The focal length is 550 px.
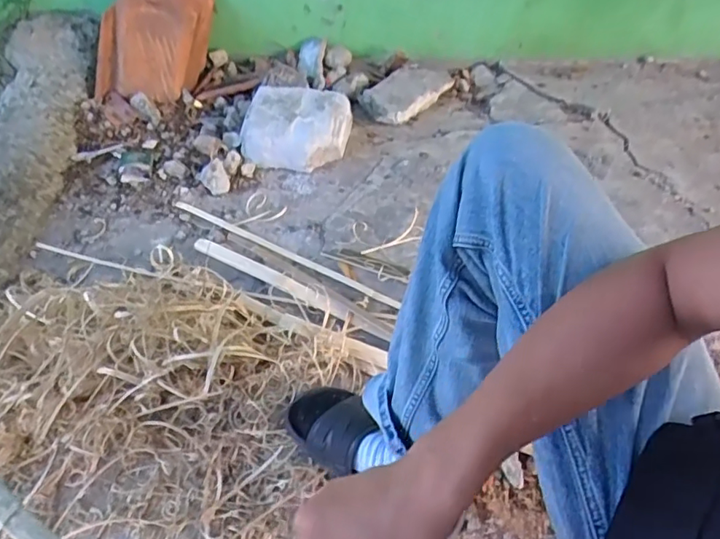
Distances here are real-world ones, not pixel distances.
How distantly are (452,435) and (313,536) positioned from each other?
10.8 centimetres

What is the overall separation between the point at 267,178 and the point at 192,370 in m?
0.566

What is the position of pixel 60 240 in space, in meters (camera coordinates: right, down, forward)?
(-0.625, -0.060, 1.151)

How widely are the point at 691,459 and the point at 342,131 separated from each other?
106.7cm

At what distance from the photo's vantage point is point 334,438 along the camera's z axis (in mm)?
757

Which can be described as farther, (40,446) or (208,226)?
(208,226)

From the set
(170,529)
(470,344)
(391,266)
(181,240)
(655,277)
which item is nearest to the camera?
(655,277)

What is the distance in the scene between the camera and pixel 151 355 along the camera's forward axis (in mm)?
804

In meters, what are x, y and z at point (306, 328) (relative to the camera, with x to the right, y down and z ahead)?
(-0.090, 0.099, 0.927)

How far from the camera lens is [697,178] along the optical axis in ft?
3.834

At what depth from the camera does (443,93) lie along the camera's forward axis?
1.436 m

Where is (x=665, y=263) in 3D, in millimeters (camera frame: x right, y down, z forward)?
(217, -4, 390)

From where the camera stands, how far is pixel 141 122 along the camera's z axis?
4.584 ft

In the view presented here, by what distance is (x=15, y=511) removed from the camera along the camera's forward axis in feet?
1.212

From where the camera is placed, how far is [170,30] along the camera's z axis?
1.408 m

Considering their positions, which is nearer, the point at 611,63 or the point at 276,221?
the point at 276,221

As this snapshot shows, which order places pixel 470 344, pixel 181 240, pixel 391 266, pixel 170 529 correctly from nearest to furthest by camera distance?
pixel 470 344 → pixel 170 529 → pixel 391 266 → pixel 181 240

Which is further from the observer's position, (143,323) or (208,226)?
(208,226)

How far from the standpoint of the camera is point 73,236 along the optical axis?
3.807 ft

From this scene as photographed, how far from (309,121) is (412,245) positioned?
0.409m

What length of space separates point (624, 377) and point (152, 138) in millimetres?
1268

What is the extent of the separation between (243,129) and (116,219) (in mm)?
352

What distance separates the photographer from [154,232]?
3.831 feet
